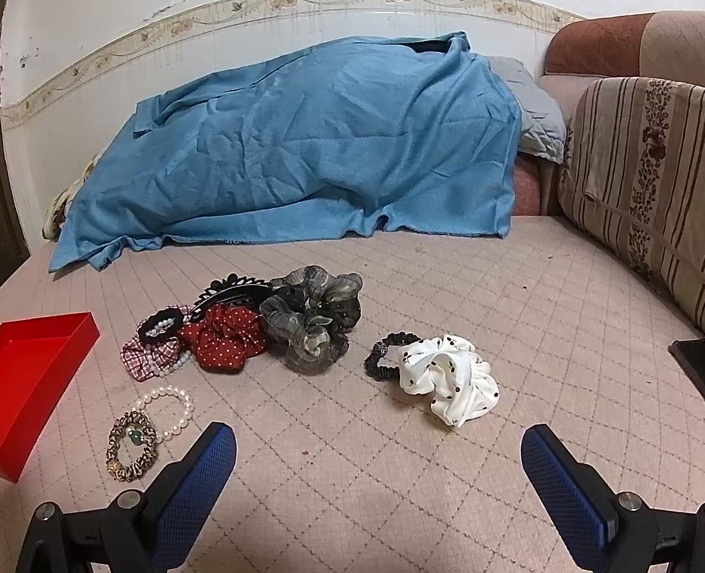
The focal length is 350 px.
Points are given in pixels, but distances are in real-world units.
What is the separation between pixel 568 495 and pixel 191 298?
0.457 metres

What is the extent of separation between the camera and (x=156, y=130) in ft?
2.431

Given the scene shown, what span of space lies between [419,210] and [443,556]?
0.548m

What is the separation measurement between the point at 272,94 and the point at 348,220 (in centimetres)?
30.6

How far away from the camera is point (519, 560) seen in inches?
5.46

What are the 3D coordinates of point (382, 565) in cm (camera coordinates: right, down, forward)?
(1.4, 15.7, 15.0)

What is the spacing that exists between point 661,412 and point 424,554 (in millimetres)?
246

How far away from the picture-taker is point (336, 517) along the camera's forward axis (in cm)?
18.1

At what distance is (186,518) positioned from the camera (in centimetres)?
6.5

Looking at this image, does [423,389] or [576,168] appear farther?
[576,168]

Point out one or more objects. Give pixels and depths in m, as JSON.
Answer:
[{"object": "bed", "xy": [498, 302], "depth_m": 0.378}]

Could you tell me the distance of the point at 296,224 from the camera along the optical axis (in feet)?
1.962

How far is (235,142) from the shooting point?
0.575 meters

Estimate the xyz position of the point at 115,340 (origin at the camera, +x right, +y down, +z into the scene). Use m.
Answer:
(-0.297, 0.058, 0.357)

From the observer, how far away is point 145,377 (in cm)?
29.7

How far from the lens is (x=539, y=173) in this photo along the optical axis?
0.649 meters

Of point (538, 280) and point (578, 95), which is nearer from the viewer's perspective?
point (538, 280)

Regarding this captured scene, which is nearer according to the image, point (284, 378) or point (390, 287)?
point (284, 378)
